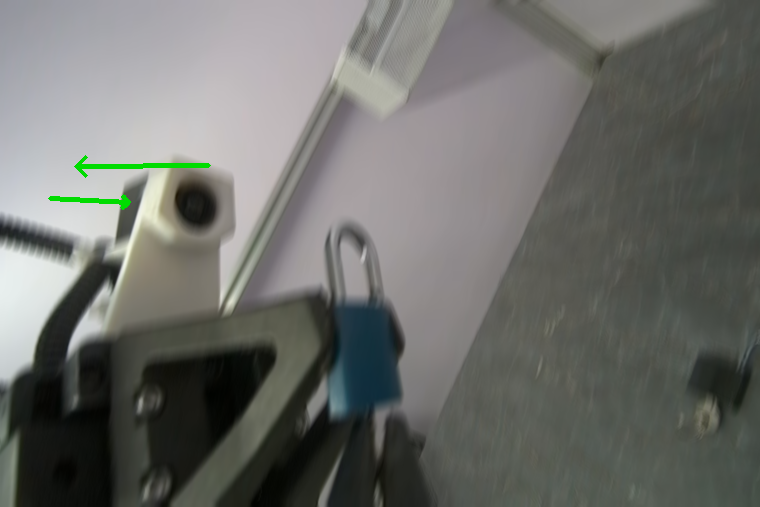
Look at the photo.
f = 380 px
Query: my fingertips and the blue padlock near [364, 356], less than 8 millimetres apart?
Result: Nope
